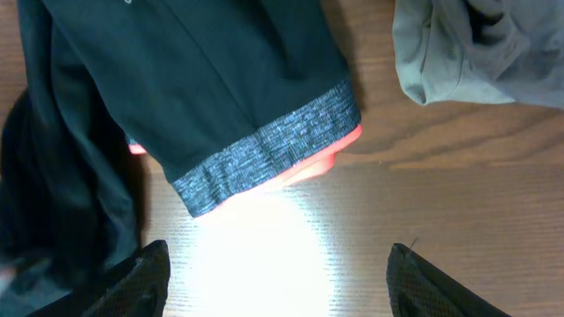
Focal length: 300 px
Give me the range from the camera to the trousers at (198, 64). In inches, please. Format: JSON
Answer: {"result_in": 8.1}
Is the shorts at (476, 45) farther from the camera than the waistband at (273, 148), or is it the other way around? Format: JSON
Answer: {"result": "waistband"}
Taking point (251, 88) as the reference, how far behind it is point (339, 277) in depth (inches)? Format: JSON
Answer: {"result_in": 2.7}
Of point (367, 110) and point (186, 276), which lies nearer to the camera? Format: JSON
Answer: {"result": "point (367, 110)"}
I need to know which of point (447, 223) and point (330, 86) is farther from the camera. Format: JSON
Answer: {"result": "point (447, 223)"}
